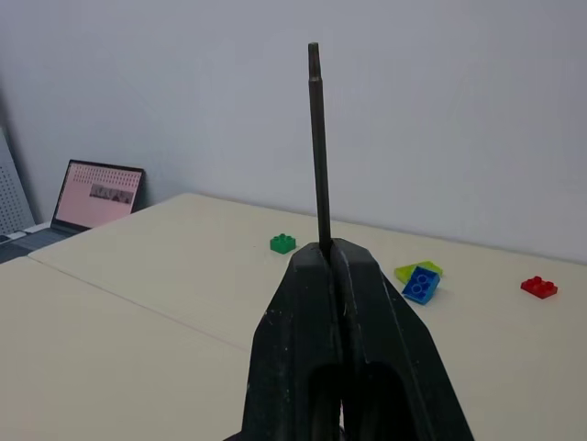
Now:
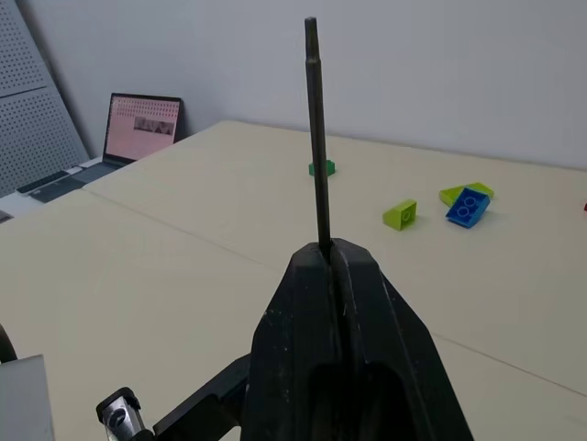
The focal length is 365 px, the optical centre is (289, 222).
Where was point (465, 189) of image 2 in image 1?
[417, 267]
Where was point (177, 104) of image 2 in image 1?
[139, 174]
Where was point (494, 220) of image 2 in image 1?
[445, 298]
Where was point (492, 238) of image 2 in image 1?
[445, 315]
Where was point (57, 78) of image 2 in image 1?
[12, 141]
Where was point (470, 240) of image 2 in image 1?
[426, 317]
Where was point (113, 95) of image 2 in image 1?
[71, 161]
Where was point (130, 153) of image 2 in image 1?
[83, 220]
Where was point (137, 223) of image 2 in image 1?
[87, 295]
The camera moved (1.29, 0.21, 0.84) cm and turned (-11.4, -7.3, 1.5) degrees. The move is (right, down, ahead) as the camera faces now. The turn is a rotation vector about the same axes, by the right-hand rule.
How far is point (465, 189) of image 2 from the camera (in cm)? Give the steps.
In image 1: (417, 267)
Lens distortion: small
Corrected for the turn = (417, 267) rotated by (11.4, 7.3, -1.5) degrees = (472, 190)
Shift in x = 472 − 465 = 7 px, too small to triangulate
Depth ≈ 45.6 cm
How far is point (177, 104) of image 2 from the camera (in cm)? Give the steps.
In image 1: (139, 174)
Lens distortion: small
Corrected for the turn = (139, 174) rotated by (11.4, 7.3, -1.5) degrees = (183, 104)
Shift in x = 183 − 177 = 6 px, too small to triangulate
Depth ≈ 96.1 cm
